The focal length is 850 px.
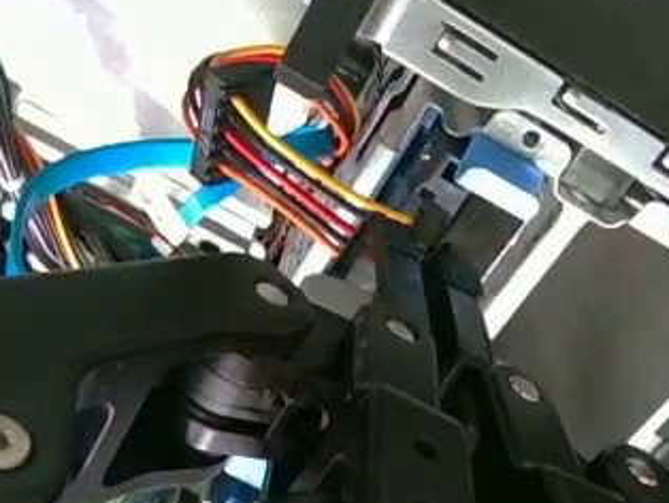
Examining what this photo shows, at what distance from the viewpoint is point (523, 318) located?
32.3cm

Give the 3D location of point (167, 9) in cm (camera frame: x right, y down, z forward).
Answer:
(-6.0, -8.6, 31.3)

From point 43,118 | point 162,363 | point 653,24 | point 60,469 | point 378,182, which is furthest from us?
point 43,118

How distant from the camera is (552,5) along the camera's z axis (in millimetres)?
136

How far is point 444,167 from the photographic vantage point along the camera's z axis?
0.556ft

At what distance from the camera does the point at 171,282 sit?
0.102 metres

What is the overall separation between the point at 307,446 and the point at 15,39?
0.265 meters

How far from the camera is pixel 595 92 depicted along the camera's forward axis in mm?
142

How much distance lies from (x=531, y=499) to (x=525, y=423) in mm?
17

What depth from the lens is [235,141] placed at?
0.164 meters

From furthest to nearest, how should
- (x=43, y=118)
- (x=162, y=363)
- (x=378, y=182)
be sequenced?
(x=43, y=118) > (x=378, y=182) > (x=162, y=363)

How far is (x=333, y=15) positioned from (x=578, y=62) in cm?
4.1

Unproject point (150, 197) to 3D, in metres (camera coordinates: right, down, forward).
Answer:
(-0.059, -0.017, 0.277)

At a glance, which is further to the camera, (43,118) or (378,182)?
(43,118)

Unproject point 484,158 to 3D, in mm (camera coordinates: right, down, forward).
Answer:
(28, -17, 161)

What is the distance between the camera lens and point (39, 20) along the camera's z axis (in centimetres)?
31.9

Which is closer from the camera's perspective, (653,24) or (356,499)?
(356,499)

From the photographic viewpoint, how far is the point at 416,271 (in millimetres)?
145

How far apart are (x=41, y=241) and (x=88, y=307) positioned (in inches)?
7.88

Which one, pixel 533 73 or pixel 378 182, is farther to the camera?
pixel 378 182

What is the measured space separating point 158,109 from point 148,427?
9.53 inches

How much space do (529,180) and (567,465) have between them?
0.221 feet

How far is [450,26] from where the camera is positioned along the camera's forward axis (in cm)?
14.2
